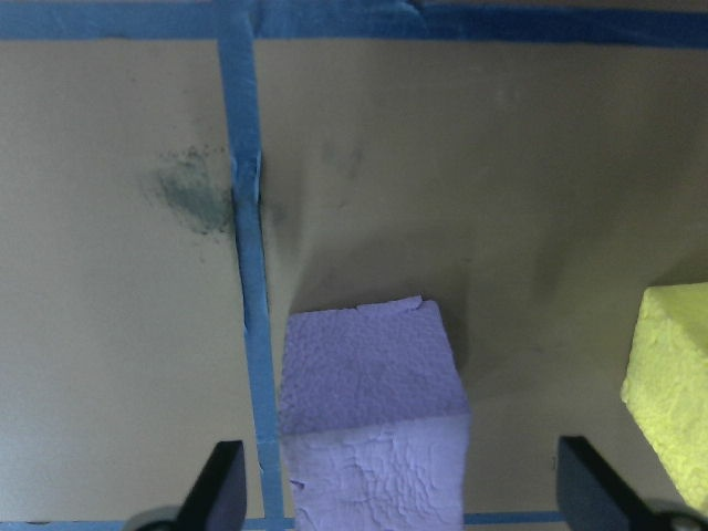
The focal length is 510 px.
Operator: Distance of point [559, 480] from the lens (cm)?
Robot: 14.3
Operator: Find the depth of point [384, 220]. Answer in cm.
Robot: 17.7
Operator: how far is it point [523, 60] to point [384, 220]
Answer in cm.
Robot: 6.6
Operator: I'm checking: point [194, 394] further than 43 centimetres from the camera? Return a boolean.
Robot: false
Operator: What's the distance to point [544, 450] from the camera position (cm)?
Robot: 24.5
